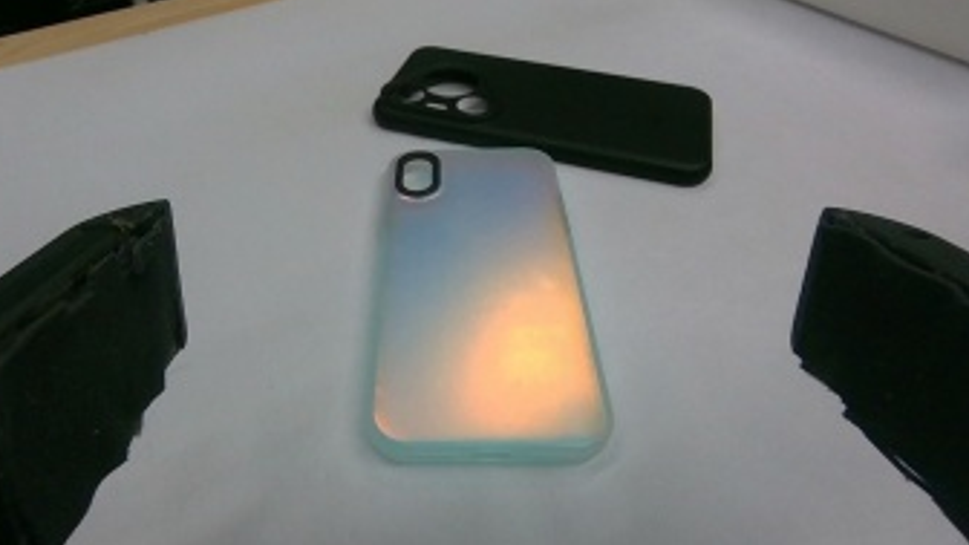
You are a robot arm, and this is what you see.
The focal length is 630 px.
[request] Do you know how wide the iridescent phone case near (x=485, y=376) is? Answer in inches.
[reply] 2.9 in
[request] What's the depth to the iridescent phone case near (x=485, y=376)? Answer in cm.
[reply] 20.1 cm
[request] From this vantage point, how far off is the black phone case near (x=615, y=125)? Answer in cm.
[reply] 30.4 cm
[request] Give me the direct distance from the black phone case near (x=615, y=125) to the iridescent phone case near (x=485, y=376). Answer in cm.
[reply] 15.6 cm
